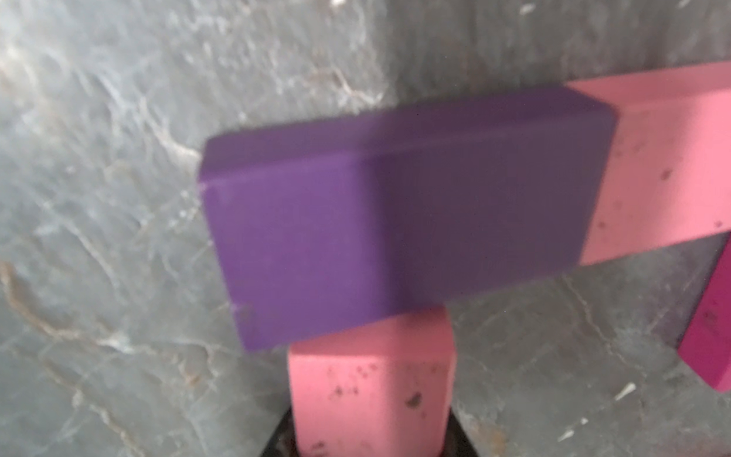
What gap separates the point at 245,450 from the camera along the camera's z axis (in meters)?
0.099

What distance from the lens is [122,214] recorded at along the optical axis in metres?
0.063

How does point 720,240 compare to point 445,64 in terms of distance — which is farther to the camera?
point 720,240

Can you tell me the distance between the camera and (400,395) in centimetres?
7.0

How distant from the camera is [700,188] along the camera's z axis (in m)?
0.069

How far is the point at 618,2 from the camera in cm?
6.4

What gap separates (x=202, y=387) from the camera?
8.5 centimetres

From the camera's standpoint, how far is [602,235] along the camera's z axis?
0.069 meters

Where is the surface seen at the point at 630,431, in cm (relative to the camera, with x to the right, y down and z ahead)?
(9.9, 7.0, 15.0)

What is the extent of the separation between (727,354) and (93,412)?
0.158 metres

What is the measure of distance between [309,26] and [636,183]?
0.190 feet

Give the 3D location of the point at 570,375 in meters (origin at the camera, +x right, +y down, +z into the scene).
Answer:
(0.061, 0.040, 0.119)

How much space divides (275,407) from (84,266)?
5.0cm

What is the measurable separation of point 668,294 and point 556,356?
0.117 ft

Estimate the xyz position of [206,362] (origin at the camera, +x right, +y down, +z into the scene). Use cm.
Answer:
(-3.2, 2.5, 8.2)

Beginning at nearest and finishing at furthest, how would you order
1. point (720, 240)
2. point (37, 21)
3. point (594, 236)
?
point (37, 21), point (594, 236), point (720, 240)

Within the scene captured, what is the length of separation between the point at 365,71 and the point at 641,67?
0.175 feet

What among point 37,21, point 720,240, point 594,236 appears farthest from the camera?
point 720,240

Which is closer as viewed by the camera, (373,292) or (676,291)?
(373,292)

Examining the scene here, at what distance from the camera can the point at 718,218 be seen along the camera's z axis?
7.4cm

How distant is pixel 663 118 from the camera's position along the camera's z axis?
59mm

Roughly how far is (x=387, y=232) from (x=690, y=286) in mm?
106

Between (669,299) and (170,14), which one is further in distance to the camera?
(669,299)
